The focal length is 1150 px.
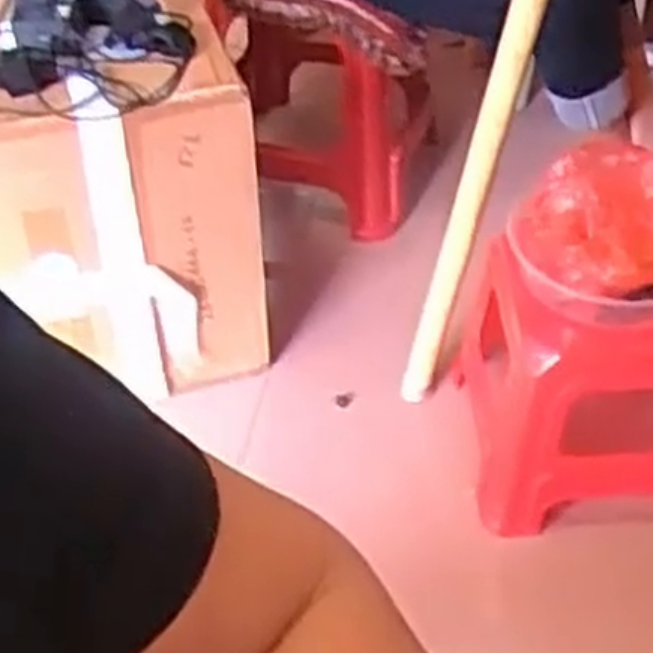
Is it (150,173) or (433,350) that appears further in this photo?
(433,350)

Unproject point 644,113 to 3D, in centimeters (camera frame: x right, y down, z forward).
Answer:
(45.4, -30.4, 161.9)

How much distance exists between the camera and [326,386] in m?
1.54

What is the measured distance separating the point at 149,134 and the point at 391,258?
51.3 cm

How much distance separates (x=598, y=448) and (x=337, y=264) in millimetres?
554

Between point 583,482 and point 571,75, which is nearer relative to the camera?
point 583,482

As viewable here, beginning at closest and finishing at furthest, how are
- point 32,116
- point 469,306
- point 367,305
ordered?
1. point 32,116
2. point 469,306
3. point 367,305

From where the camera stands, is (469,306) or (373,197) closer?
(469,306)

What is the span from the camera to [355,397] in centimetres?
153.2

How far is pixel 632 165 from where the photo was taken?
1244 mm

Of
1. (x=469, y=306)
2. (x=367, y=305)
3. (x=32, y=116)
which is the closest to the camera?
(x=32, y=116)

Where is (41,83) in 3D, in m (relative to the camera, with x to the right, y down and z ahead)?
(-0.306, -0.261, 1.246)

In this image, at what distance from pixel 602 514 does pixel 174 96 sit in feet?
2.22

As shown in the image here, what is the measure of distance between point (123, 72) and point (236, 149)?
0.483 feet

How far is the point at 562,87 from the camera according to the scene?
4.953ft

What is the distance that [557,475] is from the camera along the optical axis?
130.0cm

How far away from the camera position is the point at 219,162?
1.31 metres

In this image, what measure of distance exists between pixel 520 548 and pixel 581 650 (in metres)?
0.15

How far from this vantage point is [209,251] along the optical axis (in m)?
1.40

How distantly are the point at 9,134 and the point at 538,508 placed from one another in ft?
2.38

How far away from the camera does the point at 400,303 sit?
5.167 feet

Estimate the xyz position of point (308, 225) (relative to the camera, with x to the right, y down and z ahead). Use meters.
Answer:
(-0.027, -0.152, 1.739)

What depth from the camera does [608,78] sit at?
1503 mm
